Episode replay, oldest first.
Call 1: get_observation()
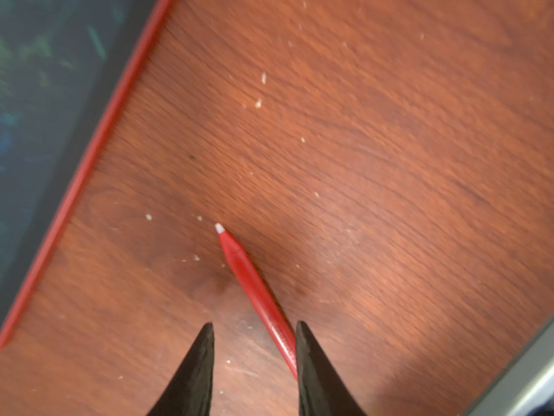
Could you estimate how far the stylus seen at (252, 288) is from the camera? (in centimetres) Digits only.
10.0
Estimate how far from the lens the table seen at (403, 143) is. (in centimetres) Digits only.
9.9
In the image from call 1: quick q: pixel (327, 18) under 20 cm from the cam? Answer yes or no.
Yes.
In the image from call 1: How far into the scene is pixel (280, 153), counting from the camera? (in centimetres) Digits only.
9.6
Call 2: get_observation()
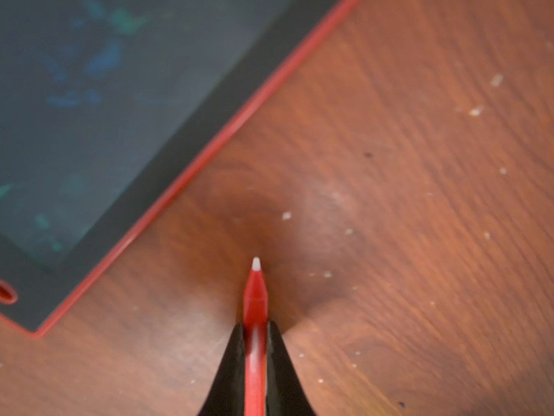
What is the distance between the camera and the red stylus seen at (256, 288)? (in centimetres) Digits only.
8.3
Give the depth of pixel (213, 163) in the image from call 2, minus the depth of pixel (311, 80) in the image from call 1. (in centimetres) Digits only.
-2.2
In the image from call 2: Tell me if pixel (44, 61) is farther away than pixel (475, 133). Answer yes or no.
No.
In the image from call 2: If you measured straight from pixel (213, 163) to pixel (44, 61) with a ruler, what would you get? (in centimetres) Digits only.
5.0
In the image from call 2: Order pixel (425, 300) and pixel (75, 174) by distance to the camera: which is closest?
pixel (75, 174)
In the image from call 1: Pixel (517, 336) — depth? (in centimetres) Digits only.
11.5
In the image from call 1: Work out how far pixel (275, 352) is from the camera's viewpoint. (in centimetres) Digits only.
10.9
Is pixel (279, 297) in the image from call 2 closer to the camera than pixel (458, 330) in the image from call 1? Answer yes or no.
Yes.
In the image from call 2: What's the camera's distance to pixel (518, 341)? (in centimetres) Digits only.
11.3
